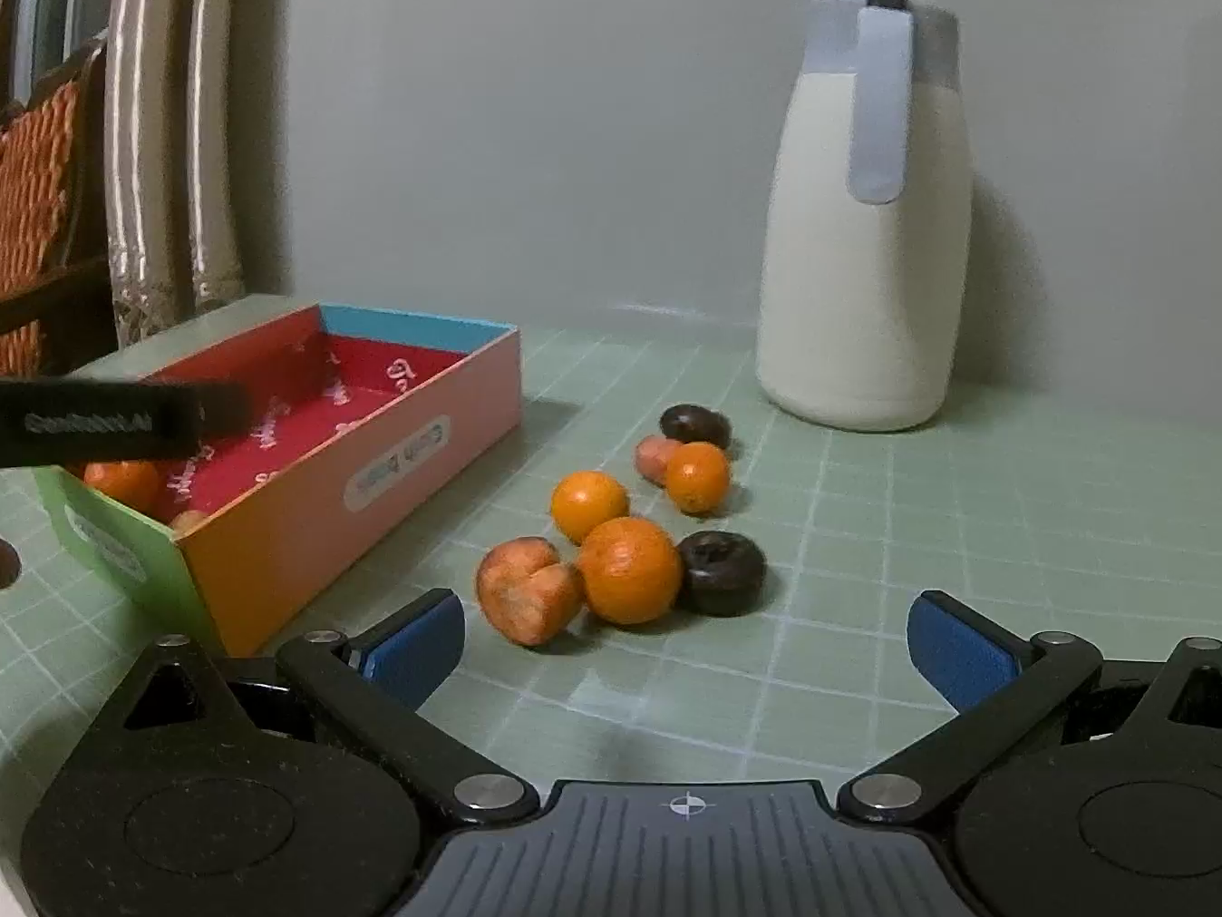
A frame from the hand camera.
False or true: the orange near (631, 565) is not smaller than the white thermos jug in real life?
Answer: false
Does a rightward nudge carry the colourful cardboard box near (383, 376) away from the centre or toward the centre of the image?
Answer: toward the centre
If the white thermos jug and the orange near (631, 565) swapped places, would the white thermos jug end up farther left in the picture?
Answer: yes
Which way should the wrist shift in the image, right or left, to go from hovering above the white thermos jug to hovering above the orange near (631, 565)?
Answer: left
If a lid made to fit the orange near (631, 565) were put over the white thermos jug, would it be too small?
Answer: yes
